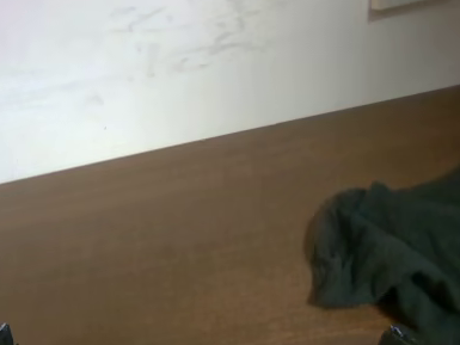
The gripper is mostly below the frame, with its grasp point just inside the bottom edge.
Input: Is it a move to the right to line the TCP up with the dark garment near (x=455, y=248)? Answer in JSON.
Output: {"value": true}
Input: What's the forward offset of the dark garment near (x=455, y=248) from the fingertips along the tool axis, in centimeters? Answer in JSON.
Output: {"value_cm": 21.0}
